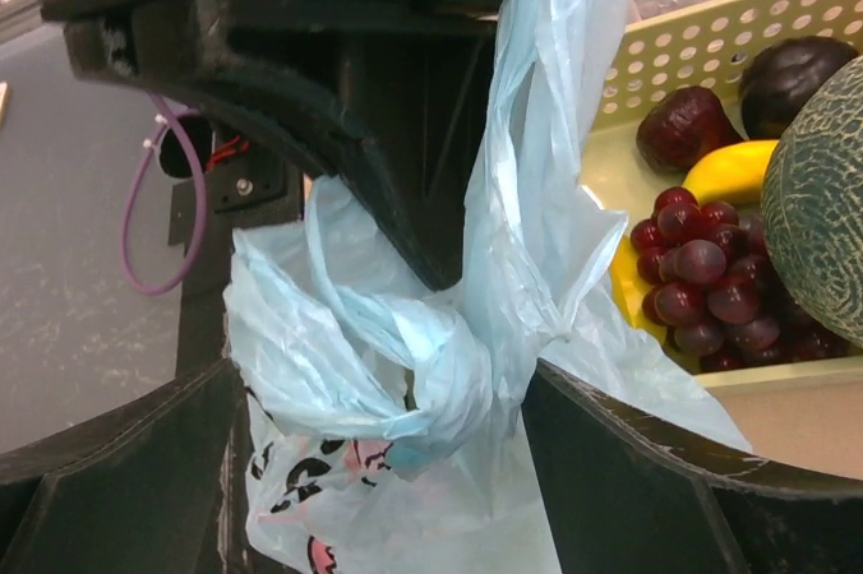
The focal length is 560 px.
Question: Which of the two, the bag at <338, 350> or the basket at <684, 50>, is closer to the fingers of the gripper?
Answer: The bag

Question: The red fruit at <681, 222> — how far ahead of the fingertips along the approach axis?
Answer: 0.12 m

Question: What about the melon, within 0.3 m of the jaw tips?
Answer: Yes

